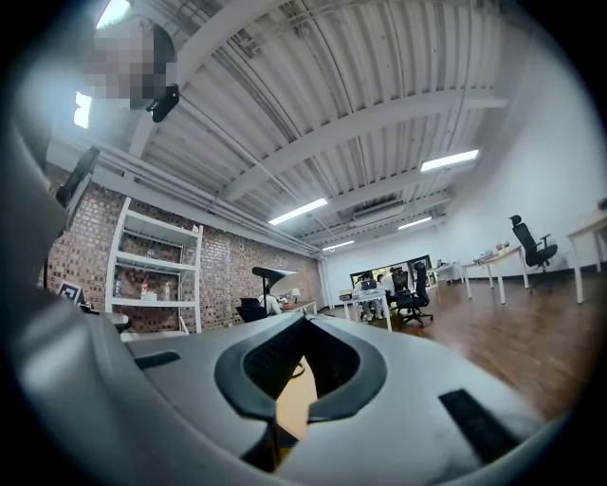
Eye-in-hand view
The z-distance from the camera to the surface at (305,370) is 0.456 m.
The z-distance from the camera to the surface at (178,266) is 1.221 m.
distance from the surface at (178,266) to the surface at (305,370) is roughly 1.567 m
